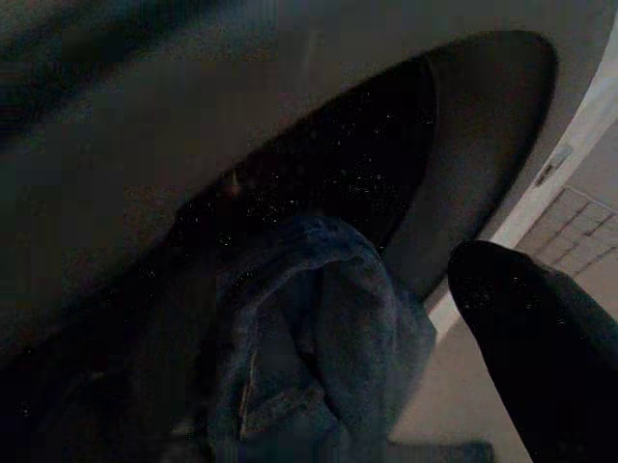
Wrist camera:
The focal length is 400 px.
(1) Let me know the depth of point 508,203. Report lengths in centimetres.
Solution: Approx. 27 cm
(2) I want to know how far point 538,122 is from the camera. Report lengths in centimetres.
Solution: Approx. 19 cm
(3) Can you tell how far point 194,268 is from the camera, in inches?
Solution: Approx. 3 in
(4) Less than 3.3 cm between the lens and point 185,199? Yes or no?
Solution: No
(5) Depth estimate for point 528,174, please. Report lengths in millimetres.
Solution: Approx. 239 mm
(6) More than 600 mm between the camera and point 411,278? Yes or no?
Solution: No
